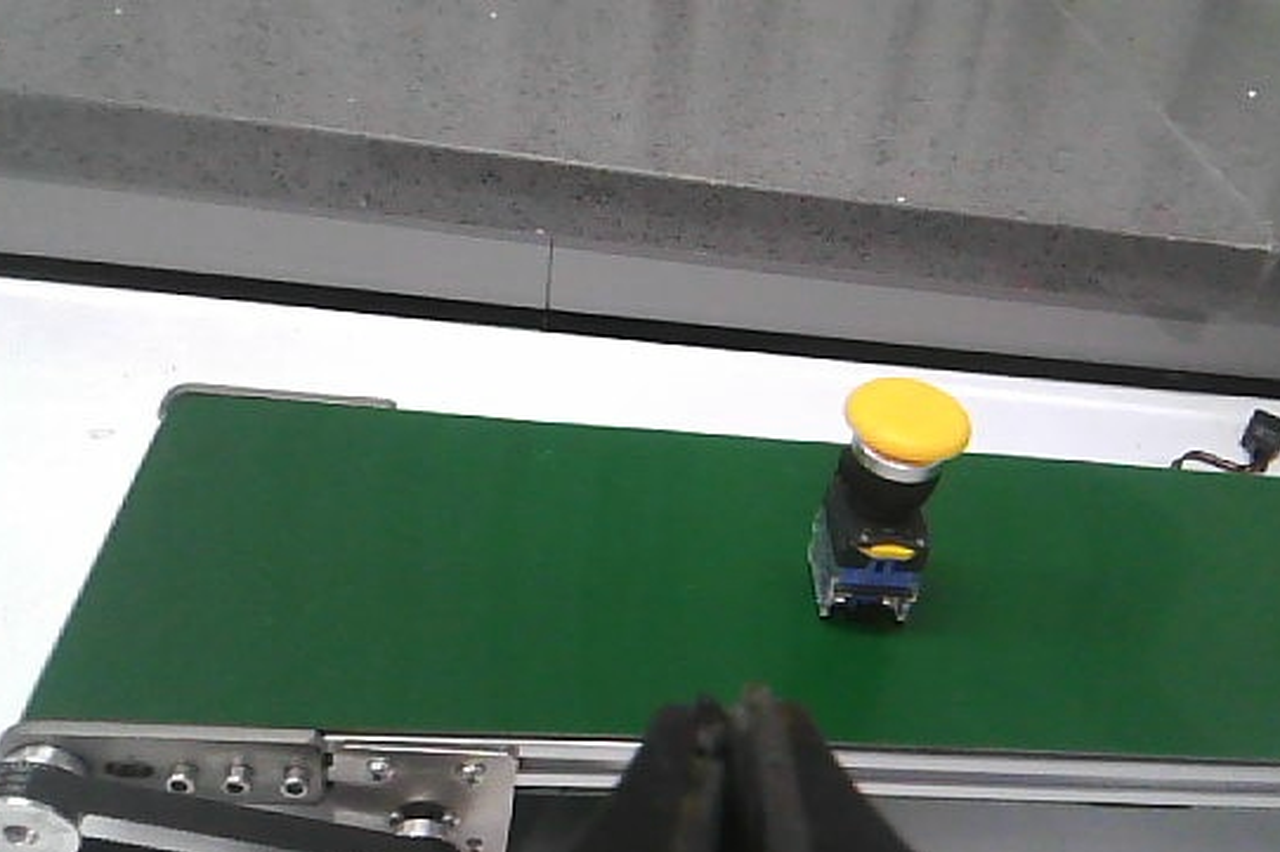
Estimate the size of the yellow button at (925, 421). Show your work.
Real size: about 3.5 cm
Edge pixels: (849, 421), (969, 421)
Size in pixels = 969 - 849 = 120 px
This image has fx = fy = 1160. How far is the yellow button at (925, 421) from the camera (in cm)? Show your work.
Distance = focal length * real size / size in pixels = 1160 * 3.5 / 120 = 33.8 cm
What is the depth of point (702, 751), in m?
0.102
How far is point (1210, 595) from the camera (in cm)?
42.0
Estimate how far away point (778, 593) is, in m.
0.385
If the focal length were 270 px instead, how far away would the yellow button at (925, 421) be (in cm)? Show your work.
Distance = focal length * real size / size in pixels = 270 * 3.5 / 120 = 7.9 cm
